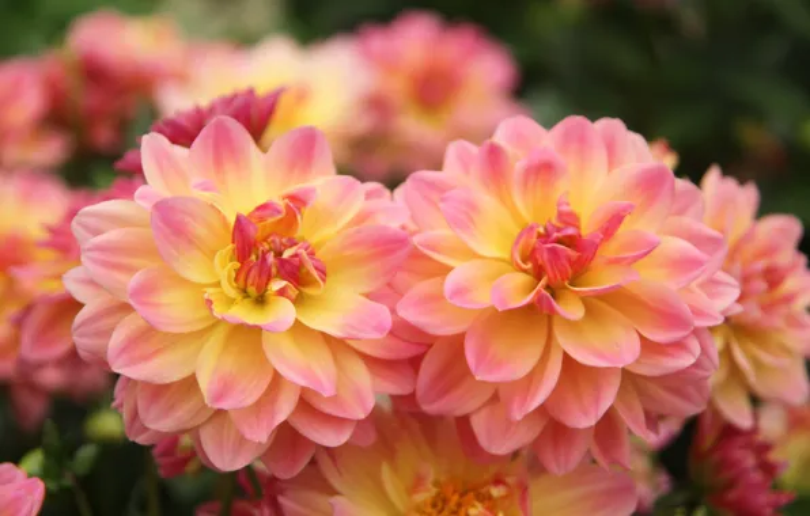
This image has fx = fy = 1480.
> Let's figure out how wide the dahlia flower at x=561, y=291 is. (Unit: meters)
My estimate is 0.104 m.
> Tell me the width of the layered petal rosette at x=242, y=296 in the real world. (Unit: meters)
That'd be about 0.100 m.
